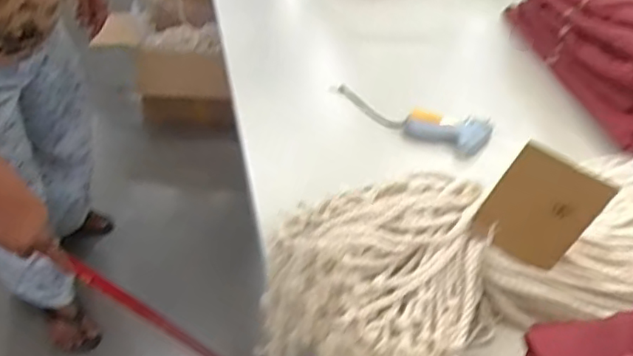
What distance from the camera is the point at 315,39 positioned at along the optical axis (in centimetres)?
166.1

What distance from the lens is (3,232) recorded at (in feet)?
2.721

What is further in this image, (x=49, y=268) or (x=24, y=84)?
(x=49, y=268)

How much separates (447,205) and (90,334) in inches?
44.72

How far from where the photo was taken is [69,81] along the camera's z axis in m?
1.330

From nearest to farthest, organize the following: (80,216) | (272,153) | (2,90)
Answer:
(2,90) < (80,216) < (272,153)

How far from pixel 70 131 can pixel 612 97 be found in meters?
1.158

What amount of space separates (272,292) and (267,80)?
1.183 metres

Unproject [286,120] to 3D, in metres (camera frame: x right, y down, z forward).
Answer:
(-0.087, -0.171, 1.755)

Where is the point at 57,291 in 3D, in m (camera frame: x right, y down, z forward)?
(-0.617, 0.271, 1.426)

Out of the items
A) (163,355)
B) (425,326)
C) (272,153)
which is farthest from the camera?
(272,153)

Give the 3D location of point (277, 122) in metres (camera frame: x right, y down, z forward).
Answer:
(-0.114, -0.163, 1.736)

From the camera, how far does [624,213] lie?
64.6 cm

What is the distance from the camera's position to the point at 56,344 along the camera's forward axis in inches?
53.43

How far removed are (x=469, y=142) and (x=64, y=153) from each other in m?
0.978

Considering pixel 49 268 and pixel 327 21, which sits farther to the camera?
pixel 327 21

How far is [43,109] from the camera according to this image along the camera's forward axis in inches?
50.50

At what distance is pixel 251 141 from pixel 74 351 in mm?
723

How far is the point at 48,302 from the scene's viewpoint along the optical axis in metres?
1.450

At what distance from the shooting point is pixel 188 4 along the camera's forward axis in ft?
7.692

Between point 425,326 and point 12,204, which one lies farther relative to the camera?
point 12,204

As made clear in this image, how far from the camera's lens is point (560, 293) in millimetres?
541

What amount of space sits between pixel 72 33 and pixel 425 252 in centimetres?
101.4
